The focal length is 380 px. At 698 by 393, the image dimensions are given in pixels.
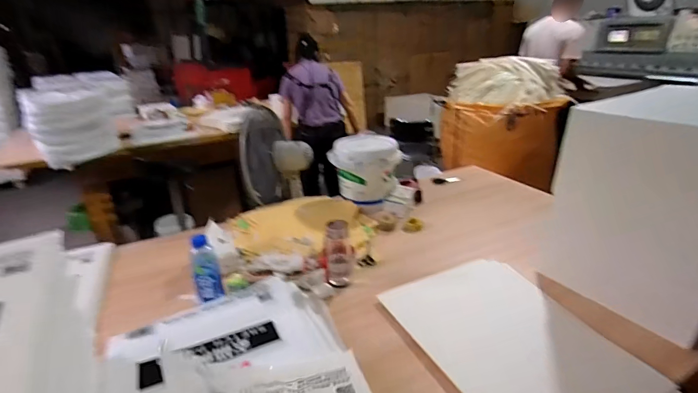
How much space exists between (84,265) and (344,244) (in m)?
0.793

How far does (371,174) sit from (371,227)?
0.204 metres

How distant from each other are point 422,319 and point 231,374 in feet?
1.619

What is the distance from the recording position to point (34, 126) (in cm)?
208.7

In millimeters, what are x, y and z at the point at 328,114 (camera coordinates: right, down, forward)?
(-132, -537, 2535)

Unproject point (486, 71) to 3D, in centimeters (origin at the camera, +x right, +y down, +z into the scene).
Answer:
(88.6, -80.5, 247.4)

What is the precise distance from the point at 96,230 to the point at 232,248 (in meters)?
1.829

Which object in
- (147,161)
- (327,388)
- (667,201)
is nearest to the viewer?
(327,388)

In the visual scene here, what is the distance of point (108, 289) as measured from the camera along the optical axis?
1078 millimetres

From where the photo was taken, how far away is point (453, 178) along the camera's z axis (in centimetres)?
183.3

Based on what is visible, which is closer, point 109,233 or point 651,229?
point 651,229

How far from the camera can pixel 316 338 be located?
0.828 metres

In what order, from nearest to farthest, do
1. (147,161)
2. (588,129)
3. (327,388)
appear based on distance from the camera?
(327,388) → (588,129) → (147,161)

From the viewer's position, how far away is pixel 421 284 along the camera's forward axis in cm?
104.3

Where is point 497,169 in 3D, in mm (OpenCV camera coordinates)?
(911, -165, 2366)

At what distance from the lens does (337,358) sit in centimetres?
77.4

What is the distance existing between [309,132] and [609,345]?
2.084 m

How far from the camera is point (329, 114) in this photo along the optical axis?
253.7 cm

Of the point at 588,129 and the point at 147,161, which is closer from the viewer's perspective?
the point at 588,129

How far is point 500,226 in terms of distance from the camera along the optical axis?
1695 millimetres

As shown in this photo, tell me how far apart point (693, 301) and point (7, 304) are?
1319 millimetres

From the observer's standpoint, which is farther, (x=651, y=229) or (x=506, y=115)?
(x=506, y=115)

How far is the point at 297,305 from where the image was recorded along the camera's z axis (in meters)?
0.906
